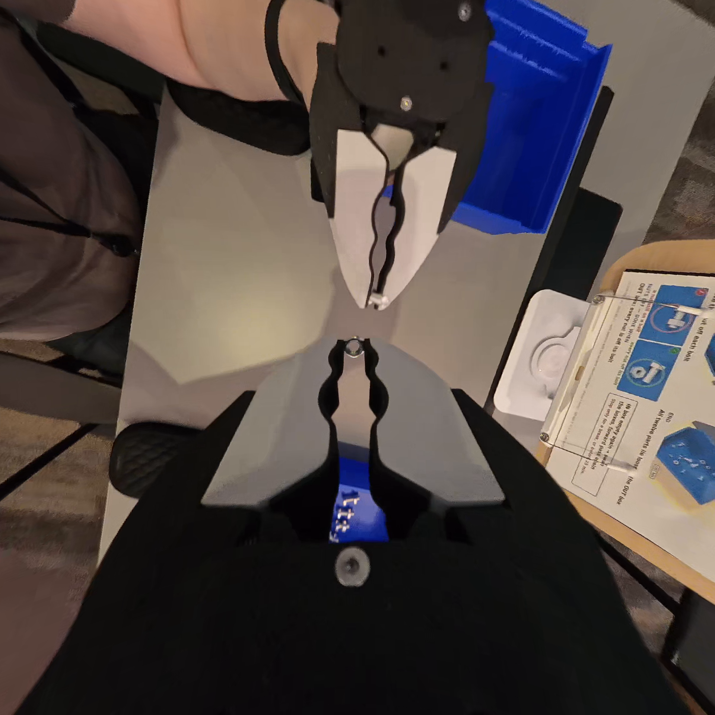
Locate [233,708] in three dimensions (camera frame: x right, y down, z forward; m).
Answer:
(-0.015, 0.043, 0.037)

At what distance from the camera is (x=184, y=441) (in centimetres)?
45.0

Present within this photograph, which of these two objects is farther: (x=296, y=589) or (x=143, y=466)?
(x=143, y=466)

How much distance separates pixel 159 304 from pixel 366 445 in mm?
386

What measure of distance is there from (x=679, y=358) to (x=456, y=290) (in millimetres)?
270

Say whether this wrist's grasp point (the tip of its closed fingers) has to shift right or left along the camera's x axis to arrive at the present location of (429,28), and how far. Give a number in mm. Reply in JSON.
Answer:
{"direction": "right", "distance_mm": 34}

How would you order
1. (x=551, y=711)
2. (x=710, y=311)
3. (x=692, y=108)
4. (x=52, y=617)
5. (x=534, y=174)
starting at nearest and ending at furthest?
(x=551, y=711), (x=52, y=617), (x=710, y=311), (x=534, y=174), (x=692, y=108)

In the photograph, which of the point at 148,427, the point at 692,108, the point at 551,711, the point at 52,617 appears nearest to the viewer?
the point at 551,711

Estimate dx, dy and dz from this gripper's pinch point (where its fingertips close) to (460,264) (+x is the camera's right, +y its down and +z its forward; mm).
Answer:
(165, -141, 332)

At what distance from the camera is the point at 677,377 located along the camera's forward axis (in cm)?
32.0

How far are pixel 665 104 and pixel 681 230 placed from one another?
1.321 meters

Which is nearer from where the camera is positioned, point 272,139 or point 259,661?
point 259,661

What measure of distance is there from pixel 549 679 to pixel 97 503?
1.646m

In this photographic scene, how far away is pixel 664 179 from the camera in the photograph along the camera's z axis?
1.635 feet

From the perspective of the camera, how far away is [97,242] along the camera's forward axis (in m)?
0.405

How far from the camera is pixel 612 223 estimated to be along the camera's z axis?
19.77 inches

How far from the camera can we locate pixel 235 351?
1.487 feet

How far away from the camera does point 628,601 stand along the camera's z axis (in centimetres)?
186.9

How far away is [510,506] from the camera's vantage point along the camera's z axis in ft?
0.208

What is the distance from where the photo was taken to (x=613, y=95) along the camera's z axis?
17.91 inches

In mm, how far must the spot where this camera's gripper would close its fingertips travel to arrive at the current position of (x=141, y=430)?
443

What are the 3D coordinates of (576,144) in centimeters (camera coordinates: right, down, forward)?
(26.6, -25.8, 36.4)

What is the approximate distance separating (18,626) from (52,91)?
0.491m

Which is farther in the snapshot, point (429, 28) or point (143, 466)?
point (143, 466)

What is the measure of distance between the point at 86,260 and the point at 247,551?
52.1 cm

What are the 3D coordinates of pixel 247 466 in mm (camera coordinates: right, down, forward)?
(-26, 26, 72)

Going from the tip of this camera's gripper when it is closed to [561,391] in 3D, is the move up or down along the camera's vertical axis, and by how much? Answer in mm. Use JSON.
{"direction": "down", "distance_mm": 51}
